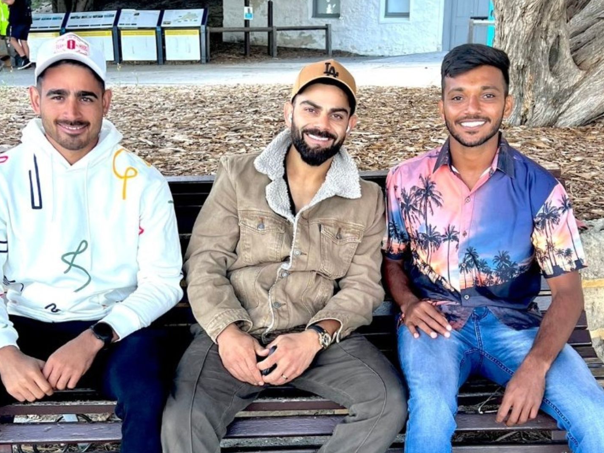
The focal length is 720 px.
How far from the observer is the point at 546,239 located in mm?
2715

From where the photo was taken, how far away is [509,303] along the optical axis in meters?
2.85

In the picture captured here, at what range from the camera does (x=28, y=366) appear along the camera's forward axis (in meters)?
2.46

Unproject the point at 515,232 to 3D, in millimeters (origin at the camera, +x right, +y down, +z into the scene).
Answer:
(829, 22, 2756)

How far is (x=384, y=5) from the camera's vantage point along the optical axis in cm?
2007

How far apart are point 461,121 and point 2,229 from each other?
1.78m

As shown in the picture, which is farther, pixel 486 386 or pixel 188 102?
pixel 188 102

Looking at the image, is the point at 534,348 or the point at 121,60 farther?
the point at 121,60

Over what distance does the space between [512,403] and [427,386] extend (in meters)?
0.30

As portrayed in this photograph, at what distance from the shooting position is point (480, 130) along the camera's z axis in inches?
109

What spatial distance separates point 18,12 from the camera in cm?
1580

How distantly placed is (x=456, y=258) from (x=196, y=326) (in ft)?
3.50

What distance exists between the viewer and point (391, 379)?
8.34ft

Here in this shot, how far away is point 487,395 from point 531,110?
12.8 feet

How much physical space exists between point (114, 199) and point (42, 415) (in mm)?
839

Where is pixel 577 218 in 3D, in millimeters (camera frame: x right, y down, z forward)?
(1396, -40, 3593)

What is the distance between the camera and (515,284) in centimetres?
284

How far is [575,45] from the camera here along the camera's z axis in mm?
6032

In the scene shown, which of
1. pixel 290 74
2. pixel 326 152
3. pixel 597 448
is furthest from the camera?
pixel 290 74

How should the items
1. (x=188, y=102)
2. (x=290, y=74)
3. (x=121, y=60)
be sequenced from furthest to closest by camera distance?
(x=121, y=60)
(x=290, y=74)
(x=188, y=102)

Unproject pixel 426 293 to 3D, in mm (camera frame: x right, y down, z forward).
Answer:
(519, 278, 2958)

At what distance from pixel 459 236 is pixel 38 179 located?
5.35 ft
